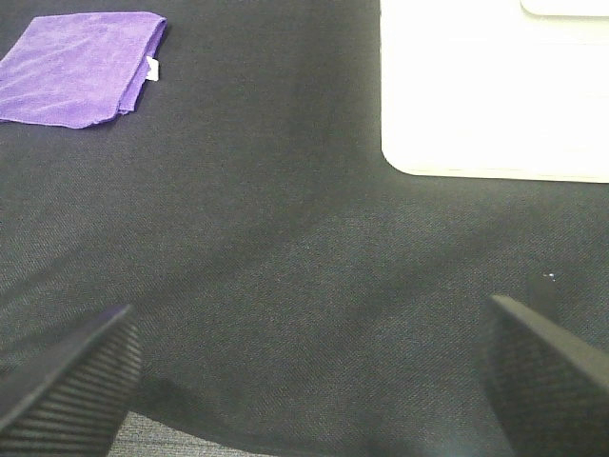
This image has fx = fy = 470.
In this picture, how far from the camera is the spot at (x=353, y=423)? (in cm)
About 31.6 cm
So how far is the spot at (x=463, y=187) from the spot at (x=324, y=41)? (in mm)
About 229 mm
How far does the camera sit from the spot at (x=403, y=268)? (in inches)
About 14.7 in
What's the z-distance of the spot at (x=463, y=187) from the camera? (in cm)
About 41.2 cm
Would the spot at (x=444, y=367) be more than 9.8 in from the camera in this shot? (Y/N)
Y
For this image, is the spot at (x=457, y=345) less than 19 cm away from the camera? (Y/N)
N
